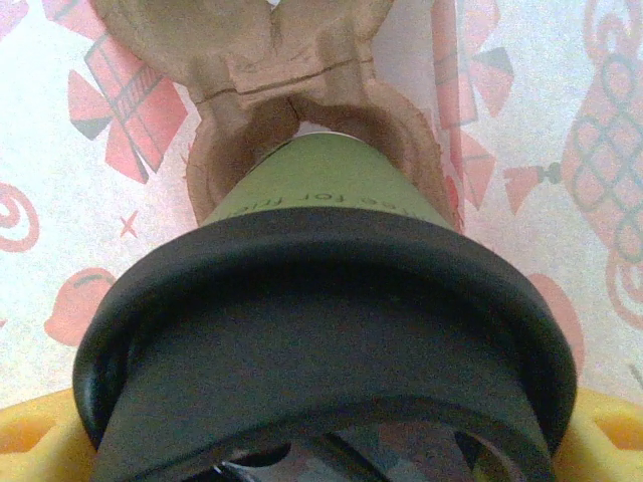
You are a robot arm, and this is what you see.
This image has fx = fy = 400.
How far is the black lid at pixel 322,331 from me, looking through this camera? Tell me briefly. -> About 5.2 centimeters.
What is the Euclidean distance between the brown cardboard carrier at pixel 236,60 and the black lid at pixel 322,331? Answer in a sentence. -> It comes to 12.7 centimeters.
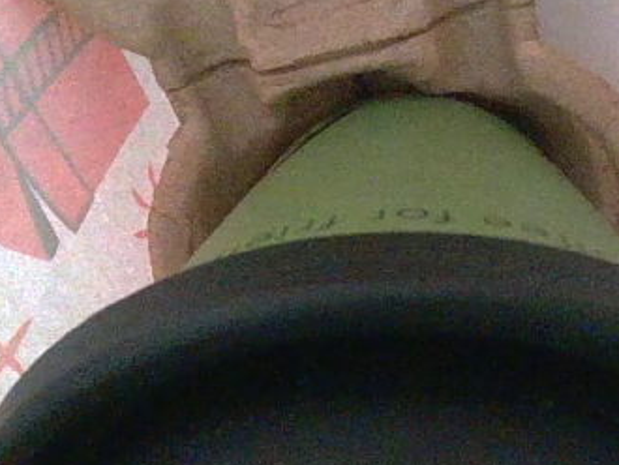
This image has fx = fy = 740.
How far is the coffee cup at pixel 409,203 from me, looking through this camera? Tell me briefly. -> About 7.3 centimeters.
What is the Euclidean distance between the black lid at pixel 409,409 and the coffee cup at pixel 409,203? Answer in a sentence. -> It comes to 2.6 centimeters.
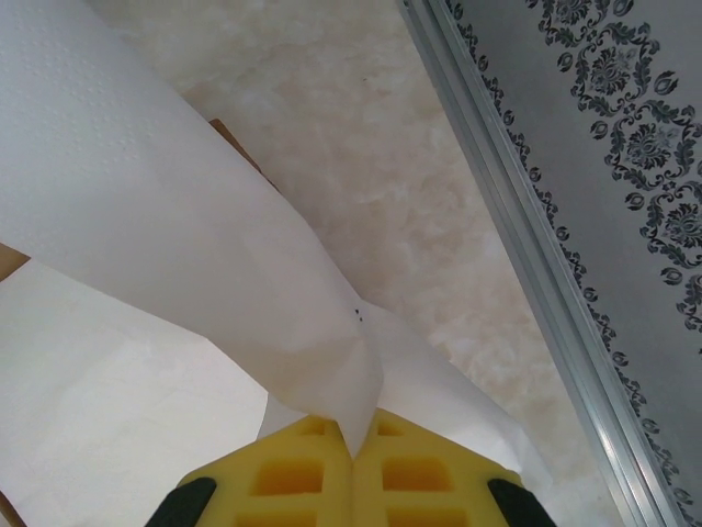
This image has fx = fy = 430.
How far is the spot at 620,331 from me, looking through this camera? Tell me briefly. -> About 35.8 centimeters.
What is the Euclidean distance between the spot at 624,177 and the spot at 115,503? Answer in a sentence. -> It comes to 39.3 centimeters.
